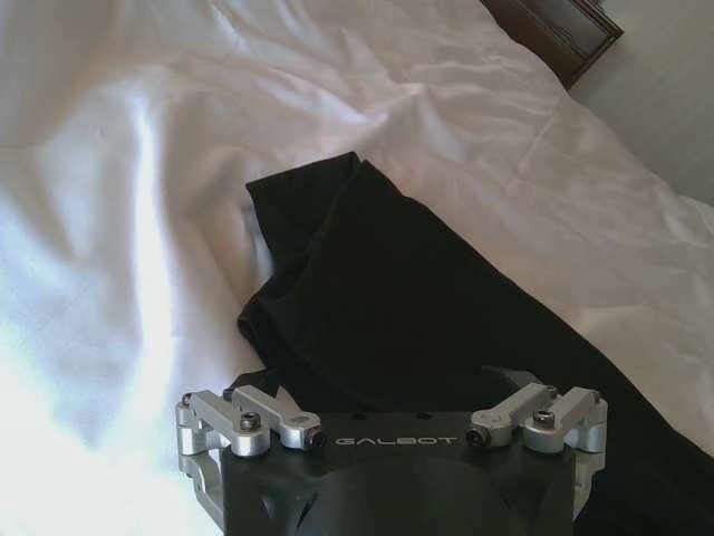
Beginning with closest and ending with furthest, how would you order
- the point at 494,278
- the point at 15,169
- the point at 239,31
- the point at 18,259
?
1. the point at 18,259
2. the point at 15,169
3. the point at 494,278
4. the point at 239,31

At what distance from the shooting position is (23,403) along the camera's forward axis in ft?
0.541

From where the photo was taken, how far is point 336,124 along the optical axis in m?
0.373

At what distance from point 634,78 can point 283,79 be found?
3421 millimetres

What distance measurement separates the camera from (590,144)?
1.018 m

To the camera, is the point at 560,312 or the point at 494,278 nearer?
the point at 494,278

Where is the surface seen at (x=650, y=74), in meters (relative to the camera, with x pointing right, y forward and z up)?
(1.946, 2.915, 1.332)

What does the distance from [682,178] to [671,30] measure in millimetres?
976

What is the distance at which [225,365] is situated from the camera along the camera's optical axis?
19.7 centimetres

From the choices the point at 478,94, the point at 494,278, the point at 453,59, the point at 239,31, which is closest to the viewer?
the point at 494,278

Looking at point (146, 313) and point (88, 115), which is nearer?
point (146, 313)

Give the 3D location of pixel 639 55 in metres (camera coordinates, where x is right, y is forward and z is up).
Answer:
(1.858, 2.894, 1.448)

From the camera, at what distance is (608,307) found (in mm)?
486

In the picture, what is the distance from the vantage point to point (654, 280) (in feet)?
2.081

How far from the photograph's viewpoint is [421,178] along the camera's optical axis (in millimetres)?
404

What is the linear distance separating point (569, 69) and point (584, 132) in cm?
200.1

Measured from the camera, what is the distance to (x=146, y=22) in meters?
0.336

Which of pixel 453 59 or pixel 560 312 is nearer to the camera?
pixel 560 312

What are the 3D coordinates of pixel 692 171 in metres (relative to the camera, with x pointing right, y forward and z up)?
(2.336, 3.065, 0.719)

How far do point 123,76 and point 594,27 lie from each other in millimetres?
3045

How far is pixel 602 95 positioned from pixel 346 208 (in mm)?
3490

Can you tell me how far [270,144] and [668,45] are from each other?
3.518m

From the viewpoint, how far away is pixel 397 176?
382 millimetres
